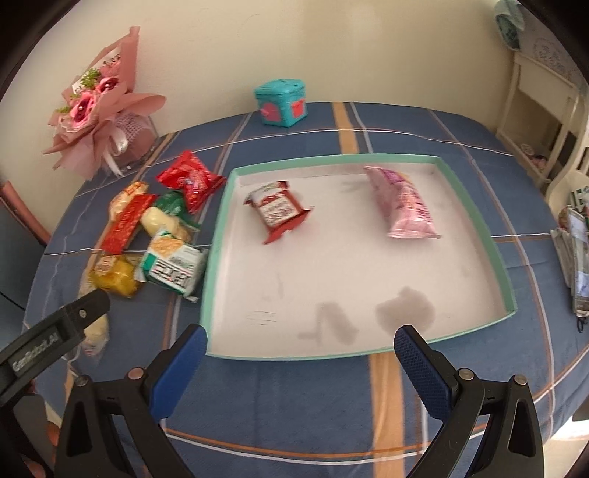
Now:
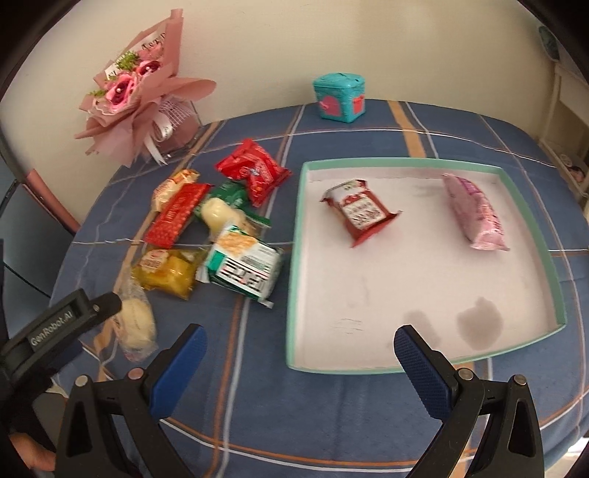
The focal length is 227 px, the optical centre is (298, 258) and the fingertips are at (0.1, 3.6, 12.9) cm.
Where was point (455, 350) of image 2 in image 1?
[374, 341]
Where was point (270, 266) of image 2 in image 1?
[194, 265]
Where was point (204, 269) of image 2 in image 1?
[140, 270]
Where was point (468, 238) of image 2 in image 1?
[391, 228]
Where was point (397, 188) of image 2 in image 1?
[325, 185]
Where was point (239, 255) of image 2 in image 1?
[168, 256]
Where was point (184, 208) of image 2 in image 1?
[133, 217]
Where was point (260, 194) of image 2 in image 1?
[195, 201]
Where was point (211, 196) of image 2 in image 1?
[154, 205]
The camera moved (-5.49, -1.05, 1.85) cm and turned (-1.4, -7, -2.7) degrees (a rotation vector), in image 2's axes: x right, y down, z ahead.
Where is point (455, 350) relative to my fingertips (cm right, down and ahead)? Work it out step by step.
Match in image 1: (374, 341)
Lens distortion: too large to triangulate
Estimated depth ≈ 15.3 cm
Right of the camera ≈ 13.9 cm
Down from the camera ≈ 8.1 cm
Offset = (right, down, depth) − fingertips = (13.9, 8.1, 15.3) − (0.1, 3.6, 12.9) = (13.8, 4.5, 2.4) cm
Would closing now pinch that exact spot? no
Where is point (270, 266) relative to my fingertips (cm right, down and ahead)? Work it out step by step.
Match in image 1: (194, 265)
Lens distortion: too large to triangulate
Estimated depth ≈ 21.1 cm
Right of the camera = (x − centre x) × depth ÷ focal length = (270 − 298) × 21.1 ÷ 227 = -2.6 cm
Down from the camera = (y − centre y) × depth ÷ focal length = (266 − 258) × 21.1 ÷ 227 = 0.7 cm
Offset = (right, down, depth) − fingertips = (-2.6, 0.7, 21.1) − (0.1, 3.6, 12.9) = (-2.7, -2.9, 8.2) cm
Would closing now pinch that exact spot? no
